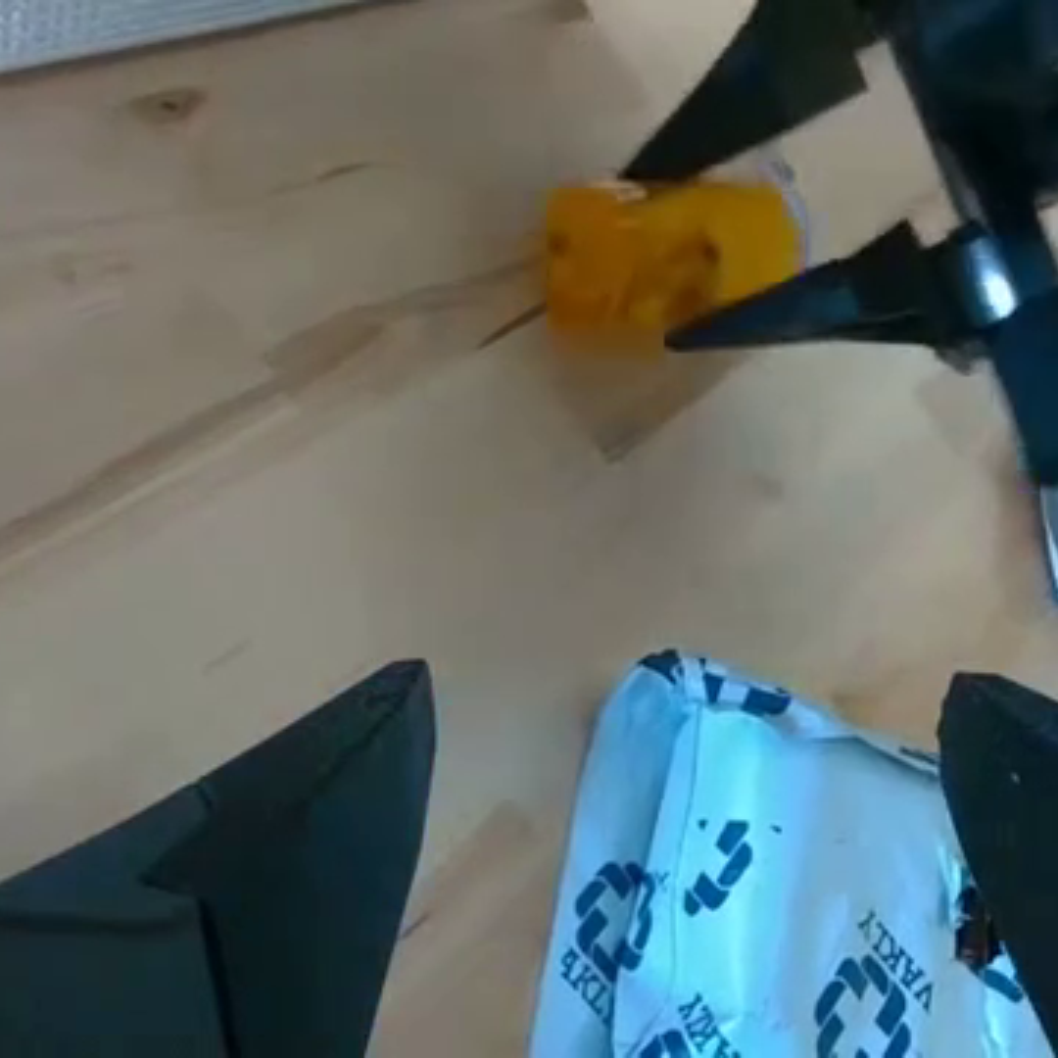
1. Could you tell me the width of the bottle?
36 mm.
